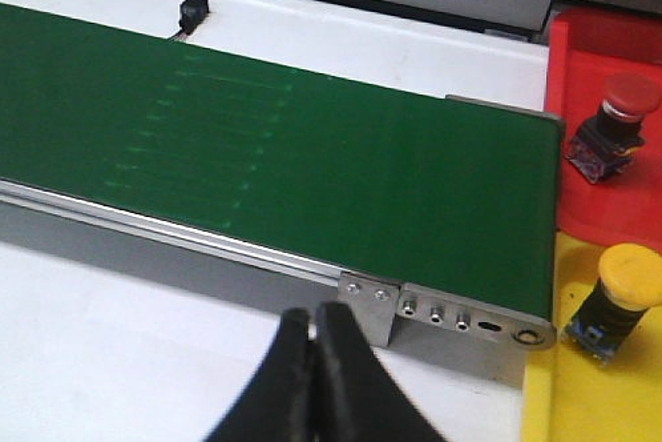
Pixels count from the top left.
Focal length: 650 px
closer to camera (the yellow tray at [637, 434] vs the red tray at [637, 207]):
the yellow tray
depth reading for the red button at [633, 95]:
0.429 meters
the green conveyor belt camera range:
0.389 meters
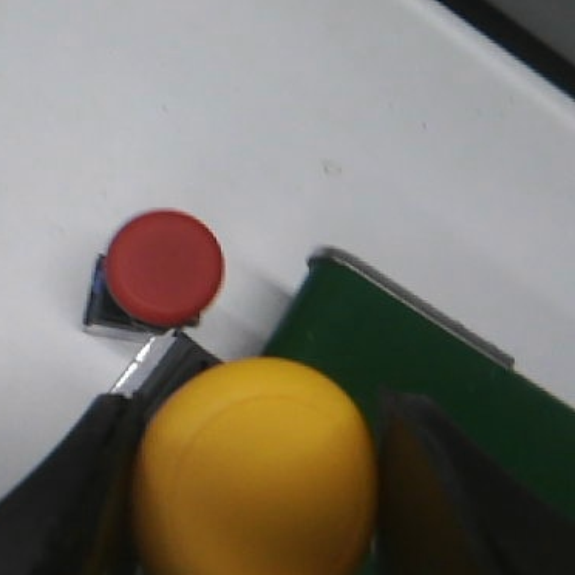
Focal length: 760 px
closer to camera (the red button at [164, 263] vs the yellow button at [252, 492]):
the yellow button
